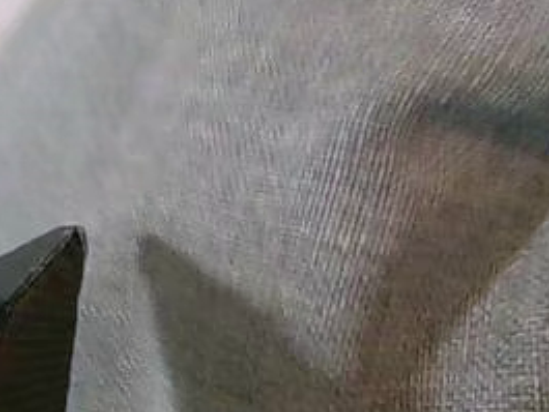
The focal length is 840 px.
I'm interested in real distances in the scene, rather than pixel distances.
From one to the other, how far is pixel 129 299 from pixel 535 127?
6.3cm

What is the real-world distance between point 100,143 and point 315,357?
0.253ft

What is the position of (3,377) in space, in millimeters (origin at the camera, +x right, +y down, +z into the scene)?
(-26, 17, 83)

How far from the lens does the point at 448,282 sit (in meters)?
0.10

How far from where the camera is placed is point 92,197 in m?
0.15

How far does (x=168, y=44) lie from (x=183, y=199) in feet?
0.14

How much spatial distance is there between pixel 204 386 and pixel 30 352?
0.03m

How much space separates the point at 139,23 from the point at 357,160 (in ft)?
0.28

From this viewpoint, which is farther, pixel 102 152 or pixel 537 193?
pixel 102 152

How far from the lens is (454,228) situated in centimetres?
10.4

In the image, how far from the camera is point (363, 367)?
0.324ft

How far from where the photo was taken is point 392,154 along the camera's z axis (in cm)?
10.4

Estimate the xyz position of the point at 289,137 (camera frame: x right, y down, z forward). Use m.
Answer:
(0.002, -0.009, 0.110)

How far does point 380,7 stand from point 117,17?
0.305 feet

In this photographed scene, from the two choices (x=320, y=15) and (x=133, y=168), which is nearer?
(x=320, y=15)

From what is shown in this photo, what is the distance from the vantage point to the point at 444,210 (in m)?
0.10

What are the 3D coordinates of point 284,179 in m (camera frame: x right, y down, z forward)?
(0.001, -0.004, 0.109)

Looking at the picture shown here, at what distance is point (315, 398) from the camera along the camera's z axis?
0.10 meters

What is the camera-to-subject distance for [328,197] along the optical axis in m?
0.10

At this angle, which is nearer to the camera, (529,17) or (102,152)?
(529,17)

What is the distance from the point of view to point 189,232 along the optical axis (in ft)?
0.39
